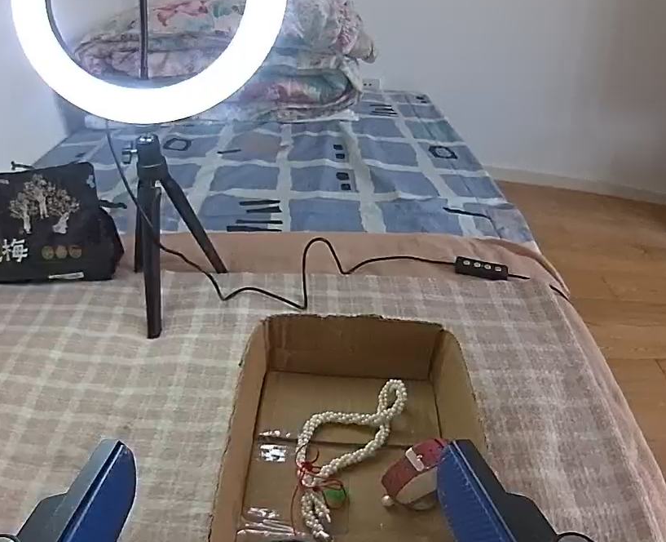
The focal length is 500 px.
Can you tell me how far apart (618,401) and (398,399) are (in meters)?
0.259

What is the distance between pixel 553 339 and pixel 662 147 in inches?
66.36

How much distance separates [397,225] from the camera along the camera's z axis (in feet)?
2.439

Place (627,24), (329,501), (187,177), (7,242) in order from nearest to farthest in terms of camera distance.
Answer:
(329,501), (7,242), (187,177), (627,24)

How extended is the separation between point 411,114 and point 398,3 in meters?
0.452

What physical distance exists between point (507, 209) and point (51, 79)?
2.315 feet

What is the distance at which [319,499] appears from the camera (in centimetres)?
32.5

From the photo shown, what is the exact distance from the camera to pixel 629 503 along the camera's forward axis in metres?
0.330

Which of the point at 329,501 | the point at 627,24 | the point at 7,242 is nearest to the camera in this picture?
the point at 329,501

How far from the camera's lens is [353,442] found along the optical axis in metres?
0.381

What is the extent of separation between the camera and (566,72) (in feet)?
5.078

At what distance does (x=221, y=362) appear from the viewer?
18.16 inches

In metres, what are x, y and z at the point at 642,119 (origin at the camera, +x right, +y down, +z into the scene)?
(1.201, -0.602, 1.610)

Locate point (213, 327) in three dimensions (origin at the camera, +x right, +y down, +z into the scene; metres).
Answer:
(-0.123, 0.058, 0.502)

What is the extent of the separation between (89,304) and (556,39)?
166.1 cm

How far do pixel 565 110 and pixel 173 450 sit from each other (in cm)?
175.0

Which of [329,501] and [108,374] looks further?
[108,374]

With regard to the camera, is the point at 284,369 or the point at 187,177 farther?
the point at 187,177

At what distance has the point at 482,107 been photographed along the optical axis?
1.640m

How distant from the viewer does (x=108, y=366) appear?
1.462 feet

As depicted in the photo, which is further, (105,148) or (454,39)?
(454,39)

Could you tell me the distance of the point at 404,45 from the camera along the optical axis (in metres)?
1.534

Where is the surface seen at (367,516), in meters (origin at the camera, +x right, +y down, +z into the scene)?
(0.027, 0.174, 0.328)
